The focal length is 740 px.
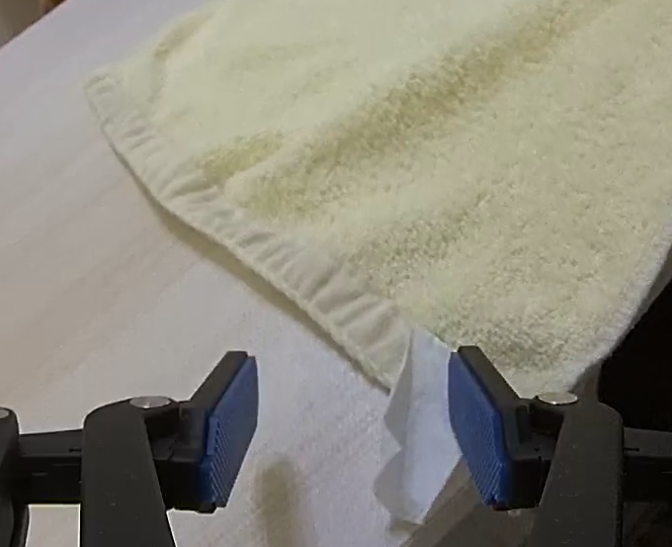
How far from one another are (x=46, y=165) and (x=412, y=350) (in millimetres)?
197

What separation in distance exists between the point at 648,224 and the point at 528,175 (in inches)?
1.63

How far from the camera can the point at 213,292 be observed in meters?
0.225

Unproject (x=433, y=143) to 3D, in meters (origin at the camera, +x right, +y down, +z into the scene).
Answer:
(0.031, -0.041, 0.234)

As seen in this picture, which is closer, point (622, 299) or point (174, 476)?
point (174, 476)

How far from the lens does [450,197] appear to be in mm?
218

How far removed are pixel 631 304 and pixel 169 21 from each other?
27.8cm

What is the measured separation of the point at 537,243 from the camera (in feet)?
0.641

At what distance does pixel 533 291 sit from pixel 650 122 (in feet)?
0.214

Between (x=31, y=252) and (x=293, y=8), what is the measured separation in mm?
155

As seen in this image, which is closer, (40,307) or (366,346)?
(366,346)

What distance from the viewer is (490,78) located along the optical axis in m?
0.241

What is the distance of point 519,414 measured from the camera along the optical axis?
10.9cm

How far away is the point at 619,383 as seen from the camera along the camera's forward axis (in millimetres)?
366

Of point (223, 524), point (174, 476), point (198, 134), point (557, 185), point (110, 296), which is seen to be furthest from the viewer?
point (198, 134)

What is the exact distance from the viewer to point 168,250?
0.244 meters

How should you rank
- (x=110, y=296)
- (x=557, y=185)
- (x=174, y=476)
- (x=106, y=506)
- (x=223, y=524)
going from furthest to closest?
(x=110, y=296) > (x=557, y=185) > (x=223, y=524) > (x=174, y=476) > (x=106, y=506)

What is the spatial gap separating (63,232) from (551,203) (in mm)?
177

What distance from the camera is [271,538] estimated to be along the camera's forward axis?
169 millimetres

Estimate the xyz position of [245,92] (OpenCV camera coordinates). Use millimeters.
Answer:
(-36, -71, 287)

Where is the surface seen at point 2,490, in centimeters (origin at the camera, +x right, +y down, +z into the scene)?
(-3.9, 2.6, 7.9)

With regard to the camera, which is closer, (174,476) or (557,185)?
(174,476)

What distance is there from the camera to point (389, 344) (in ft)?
0.633
